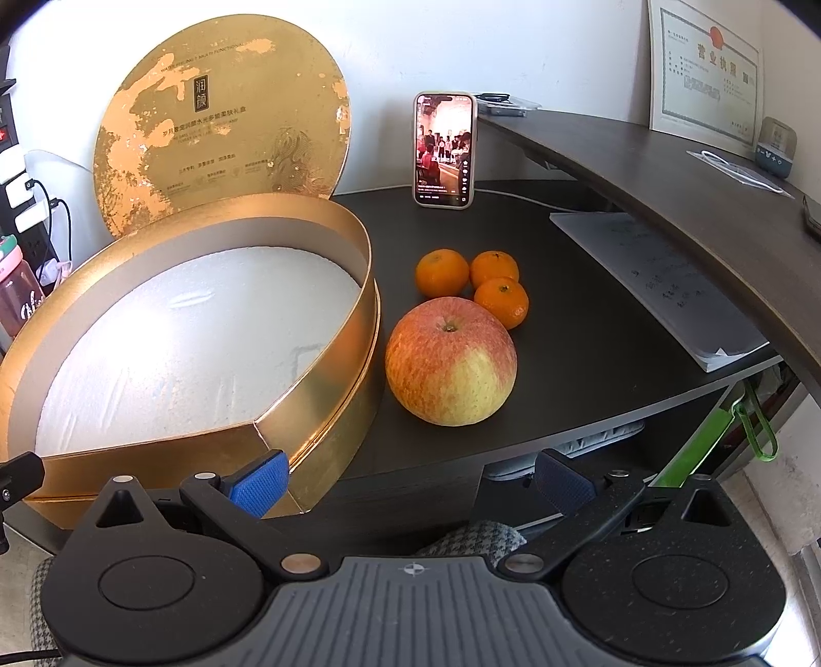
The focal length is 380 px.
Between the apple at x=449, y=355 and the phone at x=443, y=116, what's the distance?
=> 37.6 centimetres
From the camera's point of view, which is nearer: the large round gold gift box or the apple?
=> The apple
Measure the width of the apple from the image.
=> 7.8 centimetres
